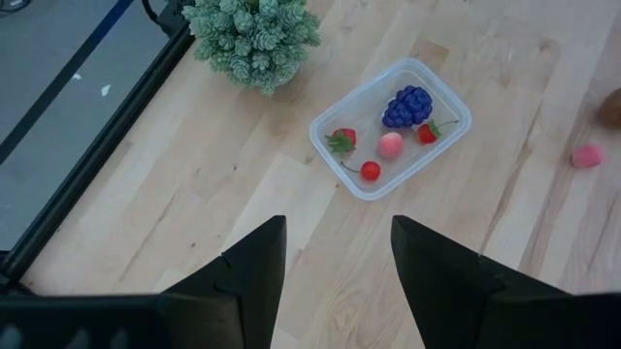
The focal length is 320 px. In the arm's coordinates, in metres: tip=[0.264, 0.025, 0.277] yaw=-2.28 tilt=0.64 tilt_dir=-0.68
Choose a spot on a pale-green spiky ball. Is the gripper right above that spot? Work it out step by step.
Pale-green spiky ball: pixel (254, 36)
Going straight down, the gripper lands at: (326, 260)
Gap right in the picture ≈ -0.077 m
Gap up in the picture ≈ 0.228 m
Picture right, in the arm's axes = (cos(yaw), sin(yaw)) = (cos(-2.28), sin(-2.28)) = (-0.651, -0.759)
Picture up, in the arm's axes = (-sin(yaw), cos(yaw)) = (0.759, -0.651)
Move = gap right × picture right + gap up × picture up = -0.077 × (-0.651, -0.759) + 0.228 × (0.759, -0.651) = (0.223, -0.090) m
Target = tip + move = (0.264, 0.025) + (0.223, -0.090) = (0.487, -0.065) m
Length of the move = √(0.223² + (-0.090)²) = 0.240 m
Lined up (within 0.02 m)? 0.240 ≥ 0.02, so no
